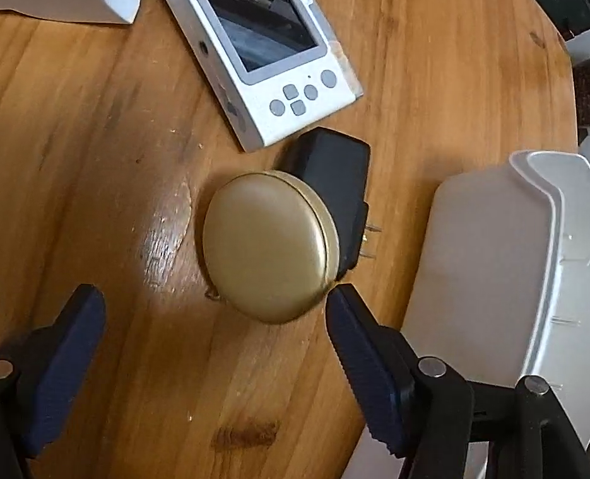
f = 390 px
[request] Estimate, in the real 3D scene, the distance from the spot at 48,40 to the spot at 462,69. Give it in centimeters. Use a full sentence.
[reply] The spot at 48,40 and the spot at 462,69 are 24.8 centimeters apart.
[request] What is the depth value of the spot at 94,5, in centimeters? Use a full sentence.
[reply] From where the picture was taken, the spot at 94,5 is about 10.5 centimeters away.
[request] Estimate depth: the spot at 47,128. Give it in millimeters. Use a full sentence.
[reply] Relative to the camera, the spot at 47,128 sits at a depth of 117 millimeters.
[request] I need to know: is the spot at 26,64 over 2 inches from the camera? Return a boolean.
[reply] true
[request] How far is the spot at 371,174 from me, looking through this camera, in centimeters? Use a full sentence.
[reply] Measured from the camera, the spot at 371,174 is 19.1 centimeters away.
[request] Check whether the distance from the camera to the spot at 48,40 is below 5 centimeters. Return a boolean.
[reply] false
